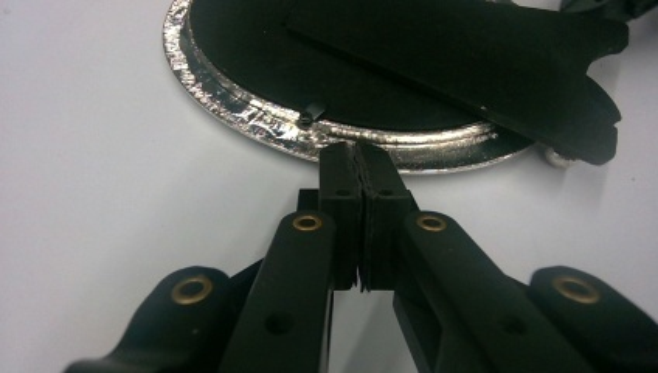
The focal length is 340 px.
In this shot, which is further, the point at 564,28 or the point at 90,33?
the point at 90,33

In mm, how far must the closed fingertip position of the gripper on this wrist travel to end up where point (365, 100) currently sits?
34

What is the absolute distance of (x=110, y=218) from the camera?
0.118 m

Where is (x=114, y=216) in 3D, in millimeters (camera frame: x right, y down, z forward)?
(-76, 11, 118)

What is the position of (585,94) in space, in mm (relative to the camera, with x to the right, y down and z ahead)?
(88, -32, 115)

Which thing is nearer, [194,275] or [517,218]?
[194,275]

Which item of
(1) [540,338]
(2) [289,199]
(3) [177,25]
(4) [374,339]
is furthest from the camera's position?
(3) [177,25]

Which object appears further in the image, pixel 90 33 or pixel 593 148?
pixel 90 33

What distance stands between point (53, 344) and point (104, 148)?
0.070 metres

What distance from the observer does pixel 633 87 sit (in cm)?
13.9

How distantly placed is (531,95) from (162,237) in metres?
0.136

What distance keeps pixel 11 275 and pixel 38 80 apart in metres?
0.090

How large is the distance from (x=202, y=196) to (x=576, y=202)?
0.432 ft

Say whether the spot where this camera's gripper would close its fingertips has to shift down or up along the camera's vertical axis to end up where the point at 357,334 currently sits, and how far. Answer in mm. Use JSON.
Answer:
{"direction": "down", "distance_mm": 48}

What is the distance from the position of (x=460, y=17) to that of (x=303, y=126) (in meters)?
0.080

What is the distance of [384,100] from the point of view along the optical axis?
126mm

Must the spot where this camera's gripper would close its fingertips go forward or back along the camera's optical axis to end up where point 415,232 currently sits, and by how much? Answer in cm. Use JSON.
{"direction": "back", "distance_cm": 3.5}

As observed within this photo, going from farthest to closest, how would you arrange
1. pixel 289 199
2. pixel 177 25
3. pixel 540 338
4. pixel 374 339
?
pixel 177 25
pixel 289 199
pixel 374 339
pixel 540 338

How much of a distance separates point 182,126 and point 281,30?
5.8cm

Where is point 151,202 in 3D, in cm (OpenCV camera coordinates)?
(-6.4, 0.6, 12.0)

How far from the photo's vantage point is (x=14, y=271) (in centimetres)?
11.0

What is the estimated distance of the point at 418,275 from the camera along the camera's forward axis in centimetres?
6.8

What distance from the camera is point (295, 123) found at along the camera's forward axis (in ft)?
0.407

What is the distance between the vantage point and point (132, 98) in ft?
0.468

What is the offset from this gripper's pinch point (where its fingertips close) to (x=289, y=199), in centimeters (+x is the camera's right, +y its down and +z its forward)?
(-1.9, 0.9, 1.2)

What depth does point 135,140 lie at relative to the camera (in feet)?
0.435

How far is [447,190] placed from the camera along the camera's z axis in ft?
0.392
